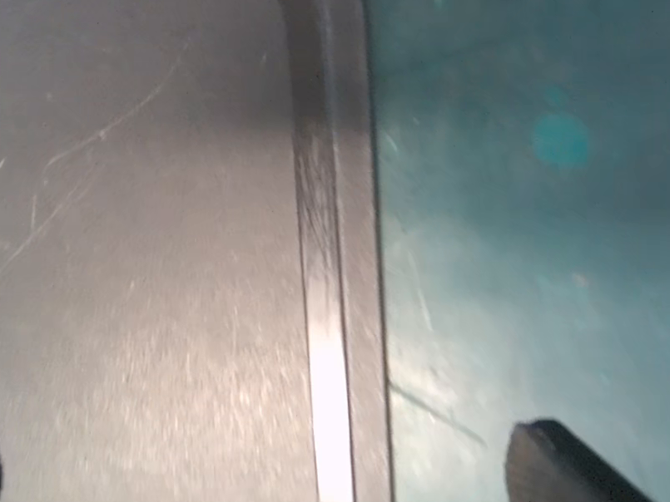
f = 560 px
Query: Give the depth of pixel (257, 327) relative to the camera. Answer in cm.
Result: Approximately 16.0 centimeters.
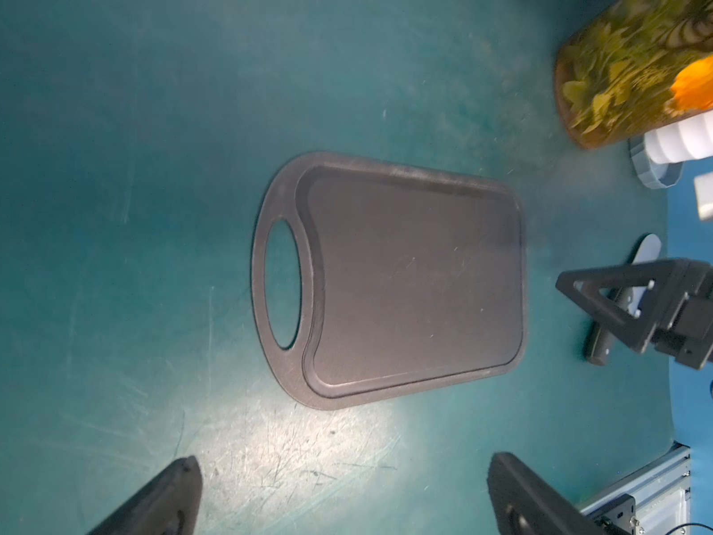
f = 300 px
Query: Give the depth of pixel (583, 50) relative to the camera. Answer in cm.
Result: Approximately 37.7 centimeters.
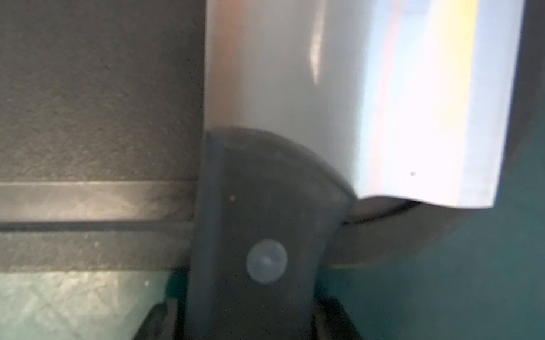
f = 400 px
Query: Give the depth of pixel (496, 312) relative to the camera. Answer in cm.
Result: Approximately 10.9 centimeters.
